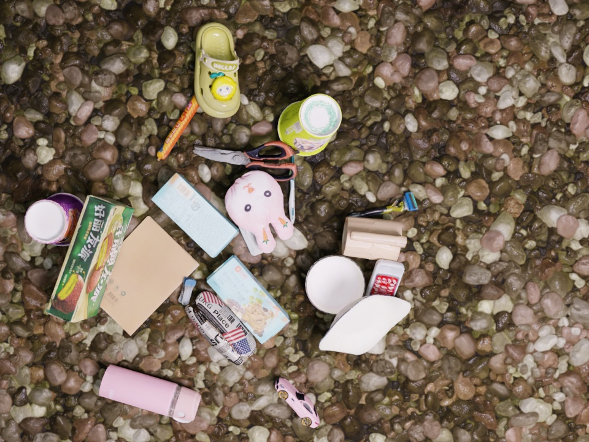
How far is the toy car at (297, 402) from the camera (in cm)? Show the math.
Endpoints: (277, 378), (318, 426)
Actual span ≈ 12.7 cm
Apparent span = √((318 − 277)² + (426 − 378)²) = 63 px
Focal length ≈ 560 px
Depth = focal length × actual span ÷ apparent span = 560 × 12.7 ÷ 63 = 112.9 cm
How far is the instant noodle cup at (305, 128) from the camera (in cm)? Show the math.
Endpoints: (277, 125), (340, 124)
Actual span ≈ 12.0 cm
Apparent span = √((340 − 277)² + (125 − 124)²) = 63 px
Depth = focal length × actual span ÷ apparent span = 560 × 12.0 ÷ 63 = 106.7 cm
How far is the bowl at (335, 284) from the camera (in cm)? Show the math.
Endpoints: (304, 284), (365, 284)
Actual span ≈ 12.0 cm
Apparent span = 365 − 304 = 61 px
Depth = focal length × actual span ÷ apparent span = 560 × 12.0 ÷ 61 = 110.2 cm
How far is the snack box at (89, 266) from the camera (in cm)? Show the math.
Endpoints: (111, 200), (67, 321)
Actual span ≈ 25.2 cm
Apparent span = √((111 − 67)² + (321 − 200)²) = 129 px
Depth = focal length × actual span ÷ apparent span = 560 × 25.2 ÷ 129 = 109.4 cm
